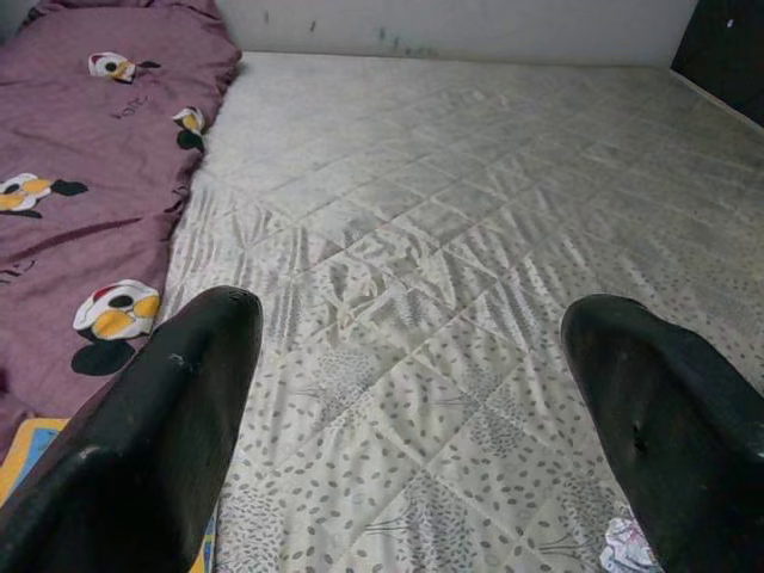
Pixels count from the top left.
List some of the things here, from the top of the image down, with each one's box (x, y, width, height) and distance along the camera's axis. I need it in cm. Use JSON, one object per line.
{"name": "purple cartoon blanket", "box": [0, 0, 240, 461], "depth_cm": 90.3}
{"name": "yellow and blue book", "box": [0, 418, 216, 155], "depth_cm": 40.5}

